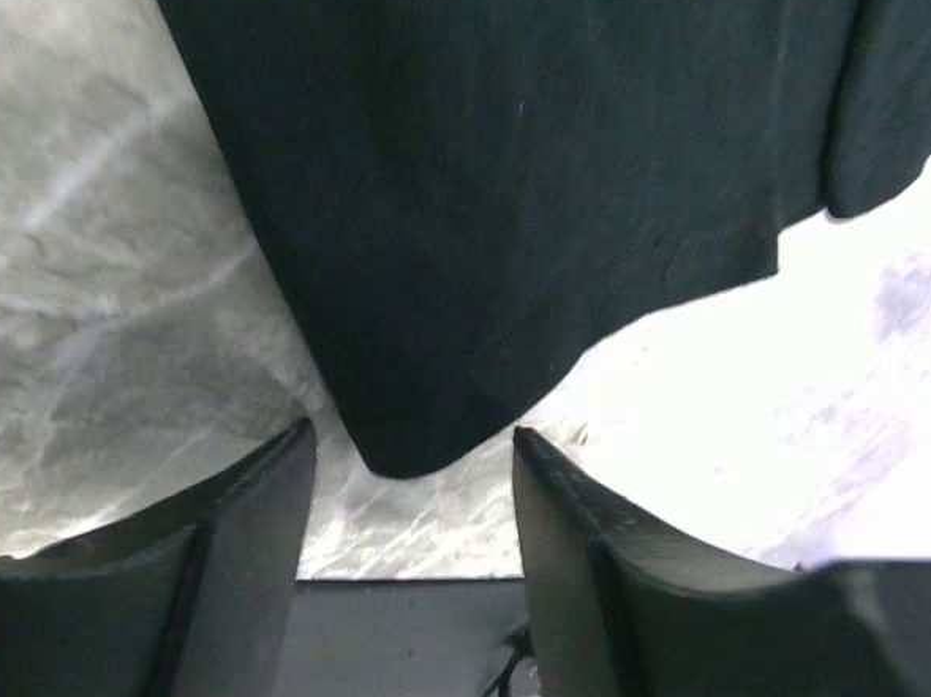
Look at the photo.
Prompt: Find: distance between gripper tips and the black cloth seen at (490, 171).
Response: 64 millimeters.

